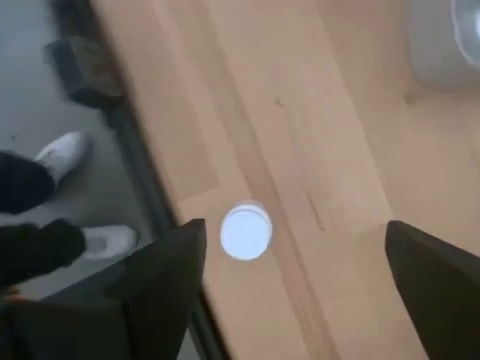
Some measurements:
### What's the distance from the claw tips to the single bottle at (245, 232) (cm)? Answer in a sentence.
The gap between the jaw tips and the single bottle at (245, 232) is about 13 cm.

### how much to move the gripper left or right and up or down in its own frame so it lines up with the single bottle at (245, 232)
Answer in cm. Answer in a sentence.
In gripper coordinates, pointing the fingers straight at the single bottle at (245, 232) calls for a shift of 2 cm left and 6 cm down.

